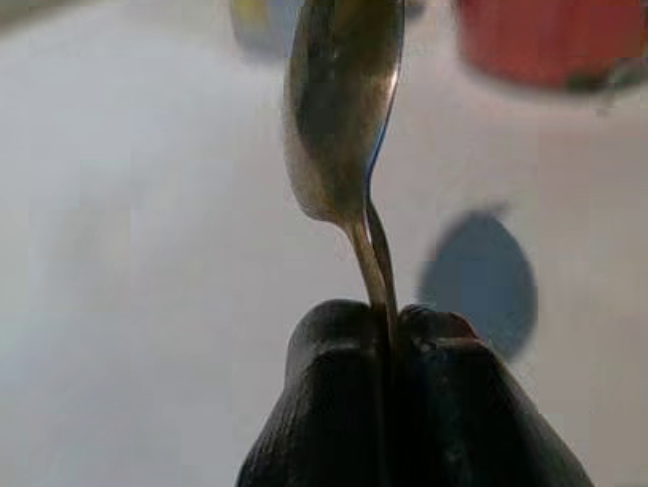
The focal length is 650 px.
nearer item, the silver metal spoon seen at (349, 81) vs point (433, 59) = the silver metal spoon seen at (349, 81)
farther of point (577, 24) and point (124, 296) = point (577, 24)
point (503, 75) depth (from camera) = 304 mm
